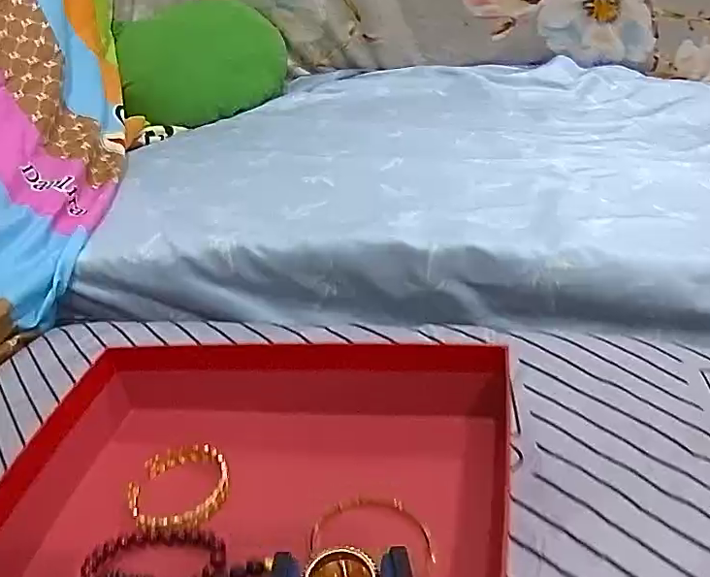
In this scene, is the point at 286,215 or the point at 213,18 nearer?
the point at 286,215

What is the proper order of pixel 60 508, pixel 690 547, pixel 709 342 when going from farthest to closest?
pixel 709 342 → pixel 60 508 → pixel 690 547

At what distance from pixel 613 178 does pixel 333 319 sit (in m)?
0.316

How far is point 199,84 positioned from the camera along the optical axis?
103.3 cm

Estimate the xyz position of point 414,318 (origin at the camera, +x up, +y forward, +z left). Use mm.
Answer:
(-23, 472, -47)

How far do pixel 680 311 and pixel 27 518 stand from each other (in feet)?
1.453

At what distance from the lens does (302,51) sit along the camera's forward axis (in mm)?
1189

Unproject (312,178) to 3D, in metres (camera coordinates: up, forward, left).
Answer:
(0.118, 0.634, 0.044)

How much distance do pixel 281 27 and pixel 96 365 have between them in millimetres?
1018

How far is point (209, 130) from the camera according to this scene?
0.986m

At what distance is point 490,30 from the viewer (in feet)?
3.538

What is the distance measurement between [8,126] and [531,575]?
718 millimetres

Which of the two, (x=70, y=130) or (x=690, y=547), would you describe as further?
(x=70, y=130)

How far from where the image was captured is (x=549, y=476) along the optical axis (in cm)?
27.3

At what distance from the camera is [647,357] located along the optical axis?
0.352 metres

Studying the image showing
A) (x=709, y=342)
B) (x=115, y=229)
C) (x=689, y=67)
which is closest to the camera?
(x=709, y=342)

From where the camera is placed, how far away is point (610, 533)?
0.235m

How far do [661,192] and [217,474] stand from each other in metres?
0.475

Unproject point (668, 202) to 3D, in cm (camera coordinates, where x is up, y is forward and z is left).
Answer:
(9.4, 50.7, -28.9)

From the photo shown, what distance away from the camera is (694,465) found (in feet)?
0.867

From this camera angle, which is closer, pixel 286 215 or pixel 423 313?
pixel 423 313

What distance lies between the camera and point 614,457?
278 mm

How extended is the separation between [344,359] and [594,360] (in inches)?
6.27
